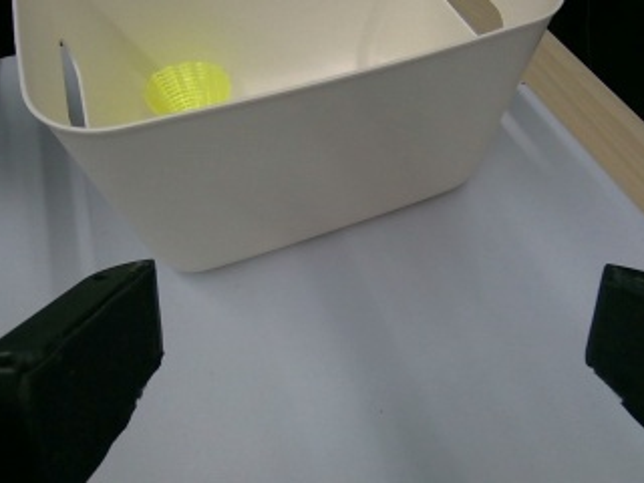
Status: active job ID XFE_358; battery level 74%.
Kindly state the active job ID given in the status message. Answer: XFE_358
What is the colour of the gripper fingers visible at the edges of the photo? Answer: The gripper fingers are black.
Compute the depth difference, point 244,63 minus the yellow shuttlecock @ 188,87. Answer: Close to 5.0 centimeters.
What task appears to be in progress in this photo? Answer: Possibly placing or retrieving an item from a bin
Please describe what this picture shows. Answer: The picture shows an off-white plastic bin holding a yellow, mesh-like object on a pale surface, with two dark gripper fingers in the foreground.
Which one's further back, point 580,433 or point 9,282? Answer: It would be point 9,282.
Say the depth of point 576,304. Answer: Depth: 28.9 centimeters.
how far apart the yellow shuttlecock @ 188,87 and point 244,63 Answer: Straight line: 7.0 centimeters.
